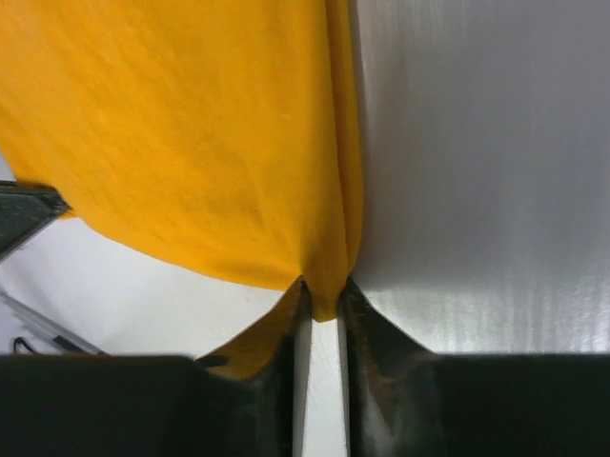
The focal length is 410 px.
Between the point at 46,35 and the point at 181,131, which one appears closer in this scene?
the point at 181,131

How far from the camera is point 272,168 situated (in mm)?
131

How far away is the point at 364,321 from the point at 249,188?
6.8cm

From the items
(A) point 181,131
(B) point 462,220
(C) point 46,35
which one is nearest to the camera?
(B) point 462,220

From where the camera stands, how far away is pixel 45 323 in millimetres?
596

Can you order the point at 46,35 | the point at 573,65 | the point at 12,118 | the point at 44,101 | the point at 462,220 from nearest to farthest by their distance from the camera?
1. the point at 573,65
2. the point at 462,220
3. the point at 46,35
4. the point at 44,101
5. the point at 12,118

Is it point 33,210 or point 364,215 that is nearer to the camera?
point 364,215

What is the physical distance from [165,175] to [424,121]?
108 millimetres

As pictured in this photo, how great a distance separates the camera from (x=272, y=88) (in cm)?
11.5

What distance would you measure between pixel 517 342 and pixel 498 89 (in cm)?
7.5

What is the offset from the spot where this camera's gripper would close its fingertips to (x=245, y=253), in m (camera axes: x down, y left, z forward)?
(-0.010, 0.030, 0.014)

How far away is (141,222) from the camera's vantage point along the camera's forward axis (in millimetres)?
198

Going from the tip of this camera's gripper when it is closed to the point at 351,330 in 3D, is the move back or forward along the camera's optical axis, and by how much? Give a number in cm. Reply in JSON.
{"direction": "back", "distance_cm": 5.6}

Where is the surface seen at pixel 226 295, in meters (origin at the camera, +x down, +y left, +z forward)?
(0.034, 0.040, 0.213)

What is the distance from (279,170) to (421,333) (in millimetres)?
74

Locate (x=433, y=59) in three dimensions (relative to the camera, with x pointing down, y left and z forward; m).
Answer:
(-0.038, -0.029, 0.092)

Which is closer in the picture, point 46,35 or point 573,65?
point 573,65

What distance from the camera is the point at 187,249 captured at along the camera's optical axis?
18.7 cm

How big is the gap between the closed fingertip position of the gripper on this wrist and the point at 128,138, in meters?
0.099

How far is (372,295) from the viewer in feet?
0.481

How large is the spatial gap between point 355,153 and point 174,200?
8.8 centimetres

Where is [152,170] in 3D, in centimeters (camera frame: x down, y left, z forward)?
(-2.3, 6.1, 17.1)

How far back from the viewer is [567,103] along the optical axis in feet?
0.262

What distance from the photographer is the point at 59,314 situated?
49.9cm

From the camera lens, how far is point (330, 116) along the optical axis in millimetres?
109

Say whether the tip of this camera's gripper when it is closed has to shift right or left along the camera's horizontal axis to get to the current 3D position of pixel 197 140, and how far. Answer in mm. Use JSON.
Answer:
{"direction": "left", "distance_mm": 45}

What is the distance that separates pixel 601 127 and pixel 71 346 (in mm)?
611
